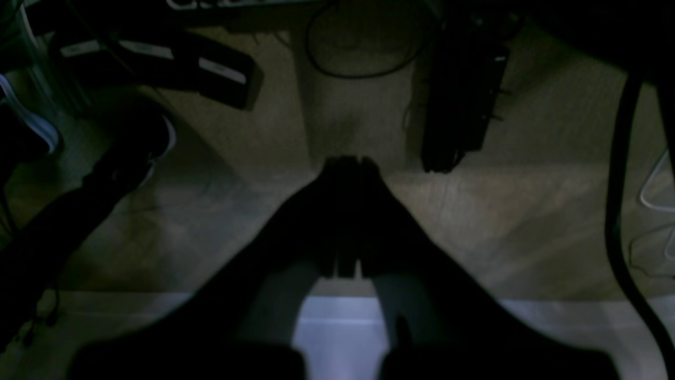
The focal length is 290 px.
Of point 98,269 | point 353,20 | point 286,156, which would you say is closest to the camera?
point 353,20

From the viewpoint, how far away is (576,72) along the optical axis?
24.59 inches

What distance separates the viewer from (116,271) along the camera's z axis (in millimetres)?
1232

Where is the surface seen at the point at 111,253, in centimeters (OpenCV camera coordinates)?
(-94.2, 24.6, 115.4)

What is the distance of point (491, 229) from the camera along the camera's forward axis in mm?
947

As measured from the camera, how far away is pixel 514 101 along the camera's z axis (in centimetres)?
67.3

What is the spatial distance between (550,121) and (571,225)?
412 mm

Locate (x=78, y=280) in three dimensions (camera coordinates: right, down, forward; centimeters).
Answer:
(-122.1, 40.3, 130.1)

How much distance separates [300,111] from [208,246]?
27.05 inches

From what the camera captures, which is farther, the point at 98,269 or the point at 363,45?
the point at 98,269

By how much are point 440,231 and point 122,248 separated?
1219 millimetres

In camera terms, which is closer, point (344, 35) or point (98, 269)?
point (344, 35)

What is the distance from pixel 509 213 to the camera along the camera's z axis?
2.935 feet

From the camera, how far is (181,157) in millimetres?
827

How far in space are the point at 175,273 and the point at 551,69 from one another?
4.774 feet

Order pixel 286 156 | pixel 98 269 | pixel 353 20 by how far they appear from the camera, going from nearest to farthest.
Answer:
pixel 353 20, pixel 286 156, pixel 98 269

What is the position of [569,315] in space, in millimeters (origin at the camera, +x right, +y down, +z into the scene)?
(914, 493, 1142)

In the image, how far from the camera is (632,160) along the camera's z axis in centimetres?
75.9

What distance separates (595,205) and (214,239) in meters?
1.253

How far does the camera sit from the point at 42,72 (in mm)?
659

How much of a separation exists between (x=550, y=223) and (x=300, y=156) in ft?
2.674

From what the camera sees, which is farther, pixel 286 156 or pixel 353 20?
pixel 286 156

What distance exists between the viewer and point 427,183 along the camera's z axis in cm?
84.1
